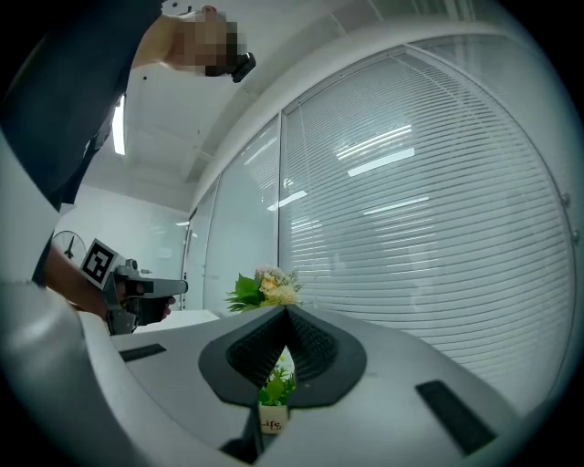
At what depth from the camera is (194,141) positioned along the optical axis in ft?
6.347

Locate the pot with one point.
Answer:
(271, 410)

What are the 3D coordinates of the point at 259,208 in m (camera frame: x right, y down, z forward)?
(-0.190, -0.154, 0.771)

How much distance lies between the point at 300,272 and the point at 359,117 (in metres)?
0.717

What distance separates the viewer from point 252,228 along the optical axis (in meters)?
0.773

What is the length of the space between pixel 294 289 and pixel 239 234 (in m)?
0.627

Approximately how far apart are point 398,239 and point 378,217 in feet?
0.285

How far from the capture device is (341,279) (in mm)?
410

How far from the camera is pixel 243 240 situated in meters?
0.815

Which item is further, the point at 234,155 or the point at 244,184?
the point at 234,155

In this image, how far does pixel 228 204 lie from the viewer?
43.56 inches

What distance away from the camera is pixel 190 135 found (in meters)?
1.787

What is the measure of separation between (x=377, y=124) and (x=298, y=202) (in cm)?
46.5

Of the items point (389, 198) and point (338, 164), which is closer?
point (389, 198)

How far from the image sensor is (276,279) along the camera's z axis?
346mm

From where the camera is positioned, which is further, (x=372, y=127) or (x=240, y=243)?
(x=240, y=243)

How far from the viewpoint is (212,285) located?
1.027 meters

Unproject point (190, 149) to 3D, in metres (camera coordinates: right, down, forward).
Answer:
(-1.966, -1.654, 2.034)
